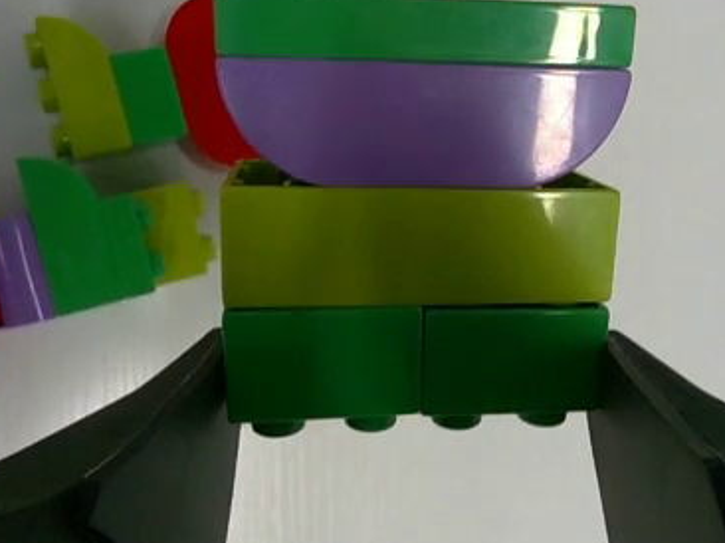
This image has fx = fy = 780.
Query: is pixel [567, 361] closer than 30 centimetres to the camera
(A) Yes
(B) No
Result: A
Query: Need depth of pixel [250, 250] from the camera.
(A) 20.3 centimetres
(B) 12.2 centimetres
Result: B
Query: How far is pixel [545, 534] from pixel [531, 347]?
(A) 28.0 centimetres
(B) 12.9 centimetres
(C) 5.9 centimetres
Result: A
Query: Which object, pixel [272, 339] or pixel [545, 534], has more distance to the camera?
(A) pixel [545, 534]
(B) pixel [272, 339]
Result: A
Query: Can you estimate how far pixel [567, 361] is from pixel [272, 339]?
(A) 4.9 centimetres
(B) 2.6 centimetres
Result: A
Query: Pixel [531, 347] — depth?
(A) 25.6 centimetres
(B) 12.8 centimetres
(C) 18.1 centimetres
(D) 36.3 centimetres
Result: B
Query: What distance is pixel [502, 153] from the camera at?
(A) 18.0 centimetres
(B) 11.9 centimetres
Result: B
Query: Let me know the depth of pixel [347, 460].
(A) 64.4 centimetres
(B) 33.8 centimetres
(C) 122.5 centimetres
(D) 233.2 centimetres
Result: B
